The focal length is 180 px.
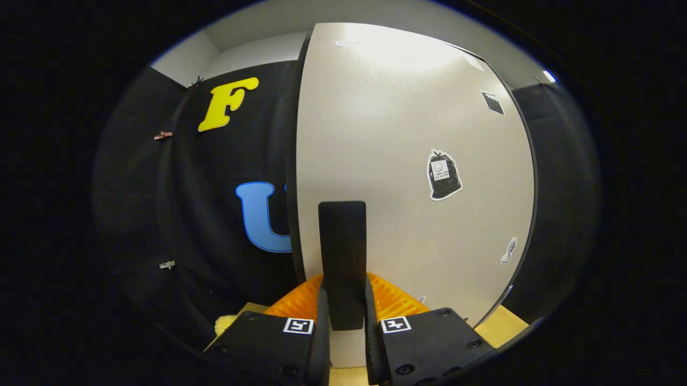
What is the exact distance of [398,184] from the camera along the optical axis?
0.158 metres

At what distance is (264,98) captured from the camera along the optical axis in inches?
22.65

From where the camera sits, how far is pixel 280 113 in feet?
1.952

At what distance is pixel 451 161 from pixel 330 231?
146 millimetres

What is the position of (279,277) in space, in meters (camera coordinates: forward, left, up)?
(0.593, 0.267, -0.352)

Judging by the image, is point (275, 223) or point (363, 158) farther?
point (275, 223)

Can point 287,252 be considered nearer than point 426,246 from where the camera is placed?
No

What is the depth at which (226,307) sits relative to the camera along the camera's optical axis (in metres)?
0.559

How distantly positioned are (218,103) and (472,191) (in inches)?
38.23

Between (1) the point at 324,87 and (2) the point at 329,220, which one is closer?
(2) the point at 329,220

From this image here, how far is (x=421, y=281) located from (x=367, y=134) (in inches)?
7.45

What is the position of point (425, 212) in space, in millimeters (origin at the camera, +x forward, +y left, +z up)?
(162, -77, -14)

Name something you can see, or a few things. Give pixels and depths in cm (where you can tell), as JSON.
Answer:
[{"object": "shoe cabinet door", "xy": [407, 177], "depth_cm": 15.8}, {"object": "light wooden worktop", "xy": [504, 324]}]

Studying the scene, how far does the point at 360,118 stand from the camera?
15.1 centimetres

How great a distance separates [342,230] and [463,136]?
0.178 m

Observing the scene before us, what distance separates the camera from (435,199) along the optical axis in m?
0.161

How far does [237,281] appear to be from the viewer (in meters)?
0.566

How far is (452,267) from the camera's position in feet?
0.555
